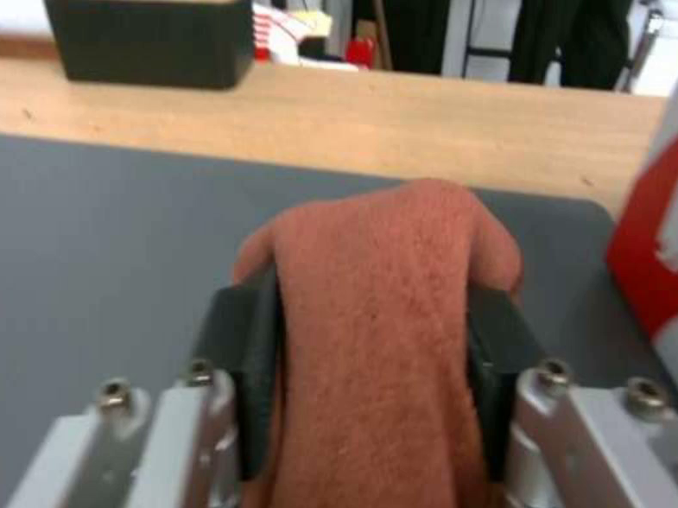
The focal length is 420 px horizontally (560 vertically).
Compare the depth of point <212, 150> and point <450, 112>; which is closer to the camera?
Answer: point <212, 150>
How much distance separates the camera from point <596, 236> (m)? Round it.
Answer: 0.34 metres
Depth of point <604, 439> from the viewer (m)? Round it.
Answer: 0.07 metres
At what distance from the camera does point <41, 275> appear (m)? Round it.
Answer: 0.28 metres
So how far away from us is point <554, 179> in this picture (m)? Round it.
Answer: 0.41 metres
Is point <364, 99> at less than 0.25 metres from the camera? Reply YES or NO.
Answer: NO
